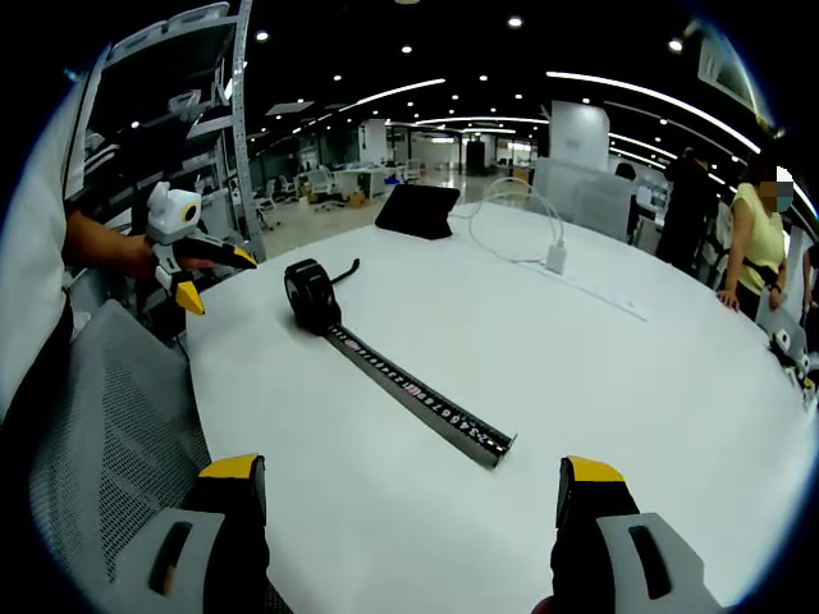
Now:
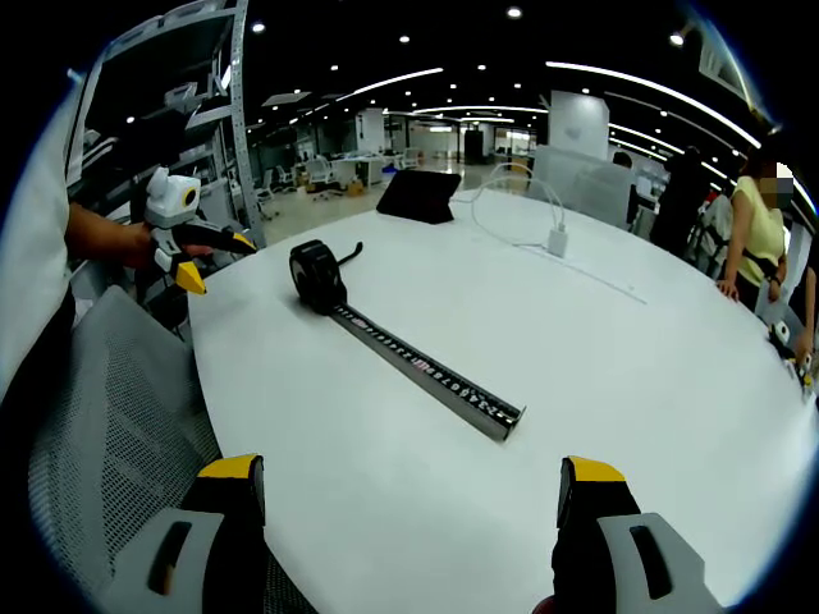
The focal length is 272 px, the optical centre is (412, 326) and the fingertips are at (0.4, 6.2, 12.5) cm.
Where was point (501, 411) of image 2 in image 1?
[491, 439]
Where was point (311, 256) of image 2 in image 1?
[304, 276]
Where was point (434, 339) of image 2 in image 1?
[425, 361]
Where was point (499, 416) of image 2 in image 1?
[490, 443]
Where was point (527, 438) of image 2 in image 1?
[518, 465]
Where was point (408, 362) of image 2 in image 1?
[400, 387]
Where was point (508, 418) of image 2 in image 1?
[498, 446]
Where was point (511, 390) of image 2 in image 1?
[503, 416]
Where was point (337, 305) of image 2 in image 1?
[331, 325]
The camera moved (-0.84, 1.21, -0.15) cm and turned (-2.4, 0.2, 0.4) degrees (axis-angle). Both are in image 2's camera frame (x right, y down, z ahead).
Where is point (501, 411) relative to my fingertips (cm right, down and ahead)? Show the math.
Match in image 1: (491, 439)
Lens distortion: too large to triangulate
Estimated depth ≈ 20.0 cm
Right of the camera ≈ 7.1 cm
Down from the camera ≈ 6.7 cm
Offset = (right, down, depth) − fingertips = (7.1, 6.7, 20.0) − (0.4, 6.2, 12.5) = (6.7, 0.5, 7.5) cm
Between the fingers? no
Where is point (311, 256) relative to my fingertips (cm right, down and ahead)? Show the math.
Match in image 1: (304, 276)
Lens distortion: small
With the camera's turn undone = (304, 276) rotated by (2.4, -0.2, -0.4) degrees = (302, 265)
Disparity in x = 302 − 311 = -9 px, too small to triangulate
Estimated depth ≈ 30.2 cm
Right of the camera ≈ -12.1 cm
Down from the camera ≈ -8.4 cm
Offset = (right, down, depth) − fingertips = (-12.1, -8.4, 30.2) − (0.4, 6.2, 12.5) = (-12.5, -14.6, 17.7) cm
Between the fingers? no
